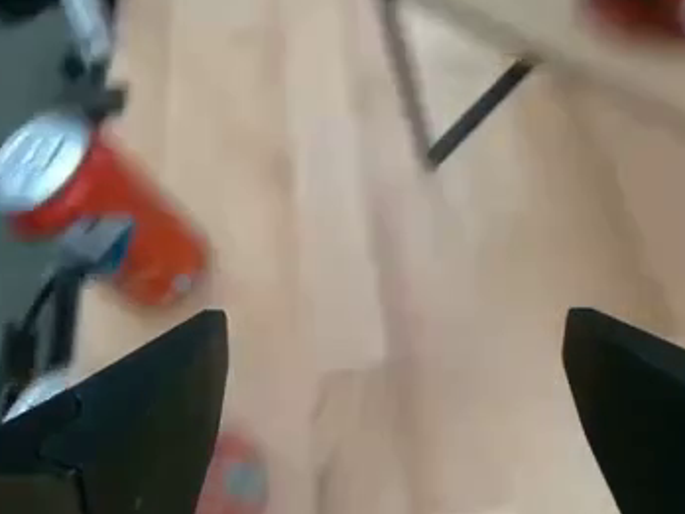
- I'm curious how long the can @ (75, 197) is.
- 12.4 centimetres.
- how wide would u say the can @ (75, 197) is
- 5.5 centimetres.
